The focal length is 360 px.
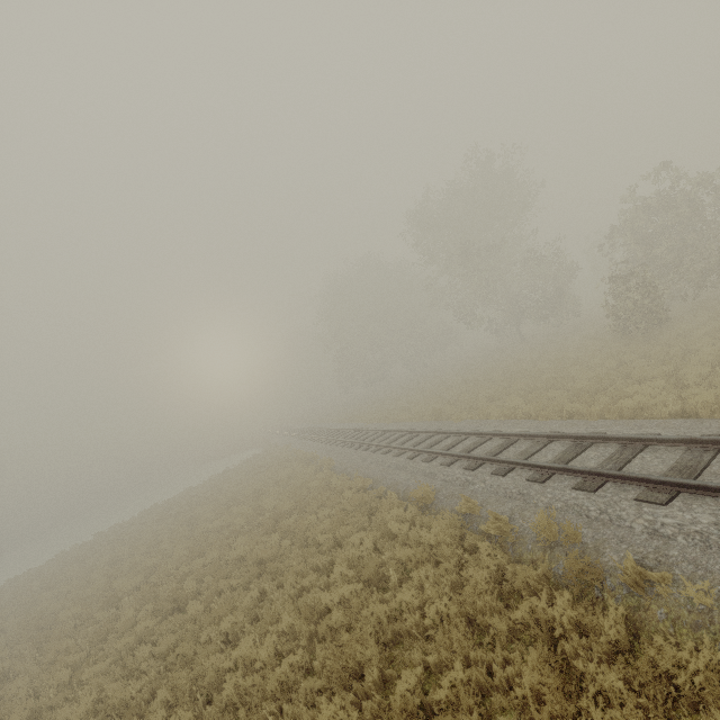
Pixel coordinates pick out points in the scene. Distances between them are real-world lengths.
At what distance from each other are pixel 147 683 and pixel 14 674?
7864 mm

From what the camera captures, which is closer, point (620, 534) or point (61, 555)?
point (620, 534)

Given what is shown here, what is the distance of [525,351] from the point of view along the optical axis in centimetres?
2888

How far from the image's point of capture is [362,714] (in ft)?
17.0

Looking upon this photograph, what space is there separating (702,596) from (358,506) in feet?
31.3

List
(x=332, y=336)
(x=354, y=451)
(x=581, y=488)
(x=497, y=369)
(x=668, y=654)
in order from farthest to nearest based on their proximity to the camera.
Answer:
(x=332, y=336) > (x=497, y=369) > (x=354, y=451) > (x=581, y=488) > (x=668, y=654)

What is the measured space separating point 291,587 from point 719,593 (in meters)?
8.37

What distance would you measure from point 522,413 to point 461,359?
2831cm

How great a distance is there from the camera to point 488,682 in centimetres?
492

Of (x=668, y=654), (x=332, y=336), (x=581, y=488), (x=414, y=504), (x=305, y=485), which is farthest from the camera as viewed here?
(x=332, y=336)

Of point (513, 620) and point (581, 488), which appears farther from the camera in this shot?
point (581, 488)

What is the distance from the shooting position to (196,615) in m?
9.89

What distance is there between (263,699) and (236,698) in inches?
21.1

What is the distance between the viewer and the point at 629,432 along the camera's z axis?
871 cm

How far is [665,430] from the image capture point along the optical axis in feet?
26.9

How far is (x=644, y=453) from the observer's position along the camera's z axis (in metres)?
7.58

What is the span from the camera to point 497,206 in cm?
2977

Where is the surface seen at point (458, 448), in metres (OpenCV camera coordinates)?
(3.50, 3.14, 12.80)

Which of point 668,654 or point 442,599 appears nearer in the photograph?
point 668,654

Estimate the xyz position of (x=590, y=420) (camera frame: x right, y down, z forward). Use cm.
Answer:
(709, 186, 1110)

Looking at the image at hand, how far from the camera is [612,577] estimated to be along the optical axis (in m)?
5.34
